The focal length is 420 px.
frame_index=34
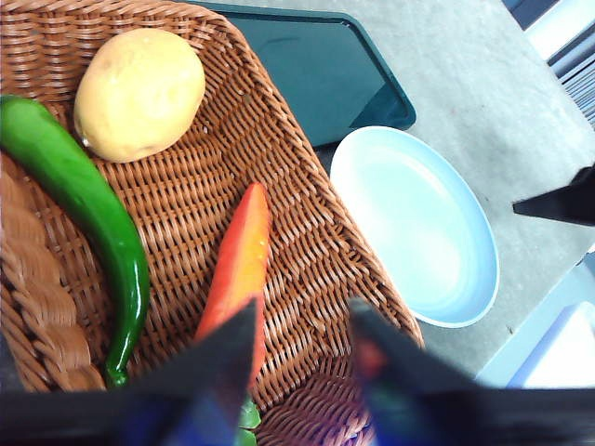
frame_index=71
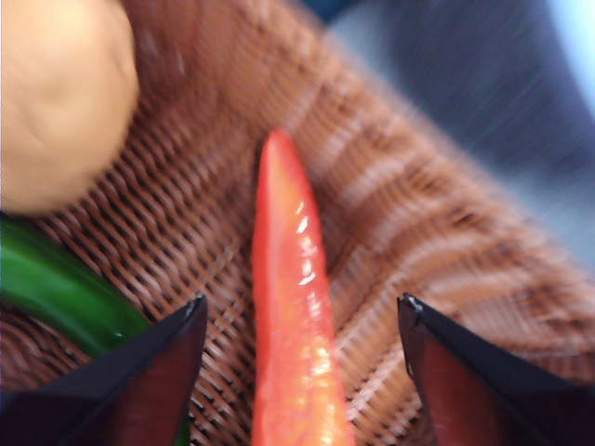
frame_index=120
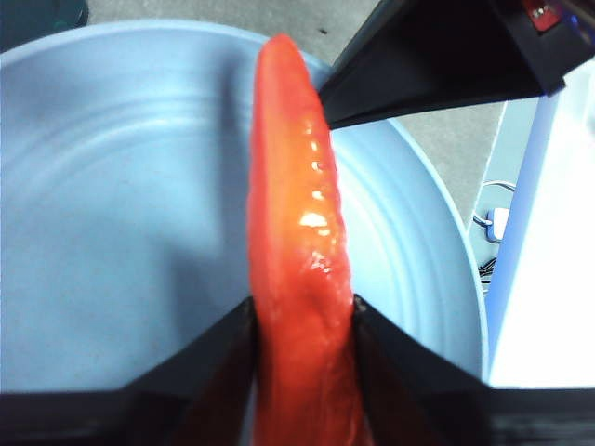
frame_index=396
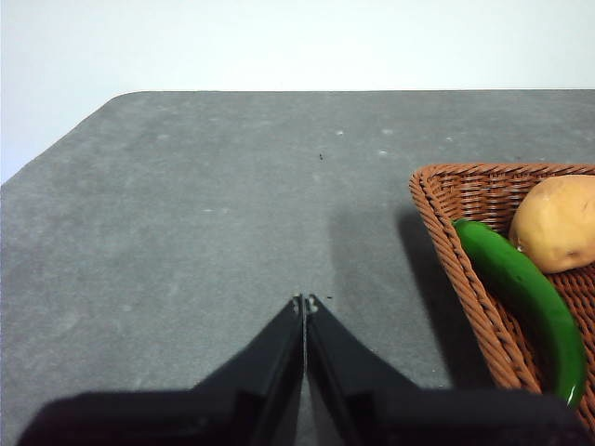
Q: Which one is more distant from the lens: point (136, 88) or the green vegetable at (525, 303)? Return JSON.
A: {"result": "point (136, 88)"}
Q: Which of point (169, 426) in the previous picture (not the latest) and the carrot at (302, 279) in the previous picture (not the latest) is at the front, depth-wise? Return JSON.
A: {"result": "point (169, 426) in the previous picture (not the latest)"}
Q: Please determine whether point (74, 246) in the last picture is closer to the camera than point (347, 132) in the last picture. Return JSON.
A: {"result": true}
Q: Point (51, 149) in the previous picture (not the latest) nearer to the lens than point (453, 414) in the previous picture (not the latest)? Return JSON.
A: {"result": false}
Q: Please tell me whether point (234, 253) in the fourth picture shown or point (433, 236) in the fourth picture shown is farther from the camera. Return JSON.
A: {"result": "point (234, 253) in the fourth picture shown"}
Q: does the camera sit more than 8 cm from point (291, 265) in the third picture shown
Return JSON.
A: {"result": true}
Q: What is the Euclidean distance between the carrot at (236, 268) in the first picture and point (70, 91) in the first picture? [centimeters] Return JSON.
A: {"result_cm": 16.0}
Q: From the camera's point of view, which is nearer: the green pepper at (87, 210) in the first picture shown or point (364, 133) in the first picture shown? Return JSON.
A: {"result": "green pepper at (87, 210) in the first picture shown"}
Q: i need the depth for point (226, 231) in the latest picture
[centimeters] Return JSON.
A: {"result_cm": 37.4}
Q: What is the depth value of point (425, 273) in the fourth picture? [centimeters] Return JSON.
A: {"result_cm": 32.7}
